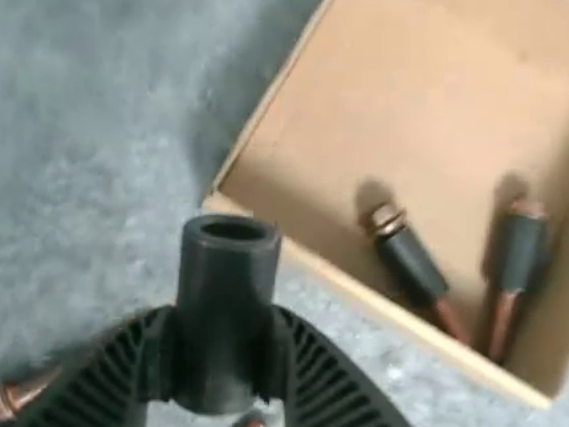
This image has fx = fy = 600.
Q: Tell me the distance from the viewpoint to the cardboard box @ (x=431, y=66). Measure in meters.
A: It's about 0.287m away.
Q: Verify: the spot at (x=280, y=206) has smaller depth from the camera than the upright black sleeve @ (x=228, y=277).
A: No
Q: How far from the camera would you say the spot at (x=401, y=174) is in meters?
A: It's about 0.281m away.
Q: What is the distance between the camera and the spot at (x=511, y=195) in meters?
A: The camera is 0.288m from the spot at (x=511, y=195).
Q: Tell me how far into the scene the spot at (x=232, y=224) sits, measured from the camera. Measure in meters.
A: It's about 0.118m away.
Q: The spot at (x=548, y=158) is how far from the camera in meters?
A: Maybe 0.292m.
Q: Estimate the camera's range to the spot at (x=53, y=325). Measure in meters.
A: 0.254m from the camera.
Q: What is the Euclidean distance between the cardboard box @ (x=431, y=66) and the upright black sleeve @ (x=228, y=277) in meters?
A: ~0.216m
